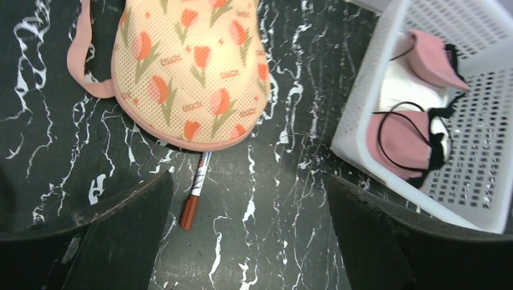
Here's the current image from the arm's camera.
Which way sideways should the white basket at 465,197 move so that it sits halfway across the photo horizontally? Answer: left
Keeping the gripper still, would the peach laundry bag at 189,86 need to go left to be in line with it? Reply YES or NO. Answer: NO.
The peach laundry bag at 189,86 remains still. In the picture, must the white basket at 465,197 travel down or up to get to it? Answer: up
